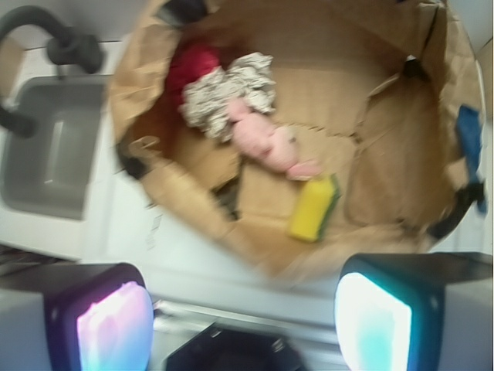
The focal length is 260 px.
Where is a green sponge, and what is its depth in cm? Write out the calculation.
Position in the image: (314, 209)
Endpoints: (300, 239), (328, 175)
Size in pixels = √((328 - 300)² + (239 - 175)²) = 70 px
Actual size ≈ 5.9 cm
Distance = focal length · actual size / size in pixels = 260 · 5.9 / 70 = 21.9 cm
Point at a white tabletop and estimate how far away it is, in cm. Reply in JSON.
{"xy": [132, 232], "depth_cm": 27.4}
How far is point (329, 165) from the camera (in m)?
0.24
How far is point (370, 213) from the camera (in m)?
0.23
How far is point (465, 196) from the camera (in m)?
0.12
